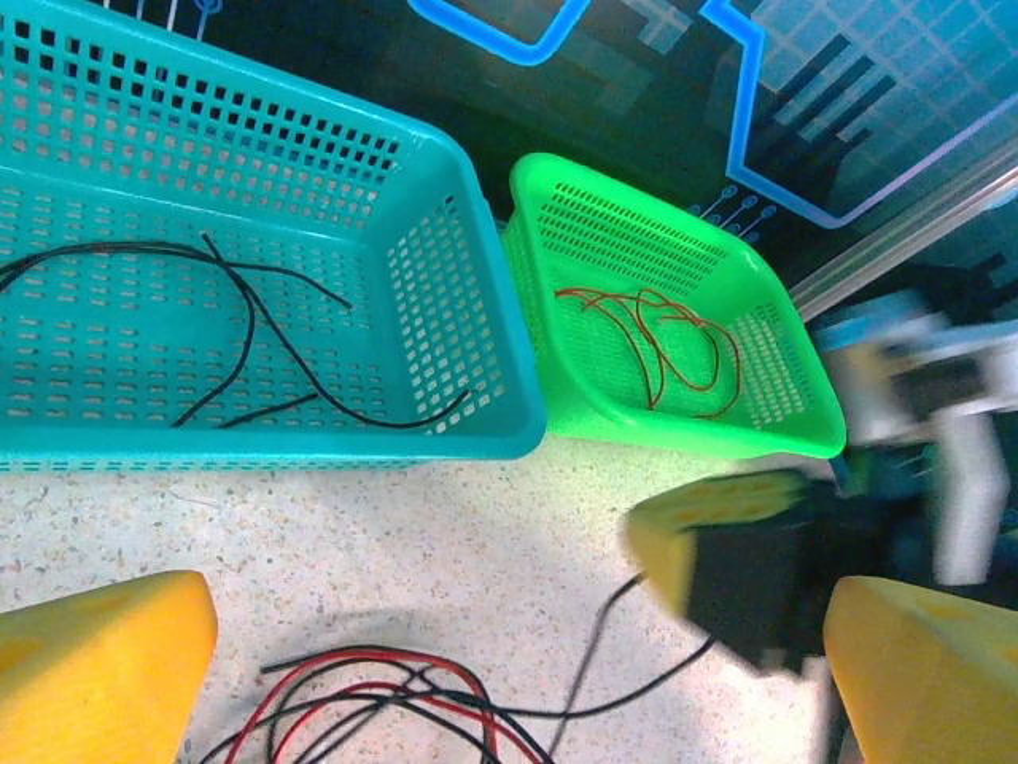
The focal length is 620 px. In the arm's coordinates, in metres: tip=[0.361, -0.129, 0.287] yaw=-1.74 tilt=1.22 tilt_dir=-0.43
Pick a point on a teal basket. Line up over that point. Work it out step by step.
Teal basket: pixel (143, 134)
Spot straight below the gripper: below the image
Error right in the image ≈ -0.130 m
Error up in the image ≈ 0.319 m
Image right, in the arm's axes = (cos(yaw), sin(yaw)) = (cos(-1.74), sin(-1.74)) = (-0.168, -0.986)
Image up, in the arm's axes = (-sin(yaw), cos(yaw)) = (0.986, -0.168)
Move = error right × image right + error up × image up = -0.130 × (-0.168, -0.986) + 0.319 × (0.986, -0.168) = (0.336, 0.075) m
Goal = tip + move = (0.361, -0.129) + (0.336, 0.075) = (0.697, -0.054) m
Length of the move = √(0.336² + 0.075²) = 0.344 m
Lined up to begin with (within 0.02 m)? 0.344 ≥ 0.02, so no
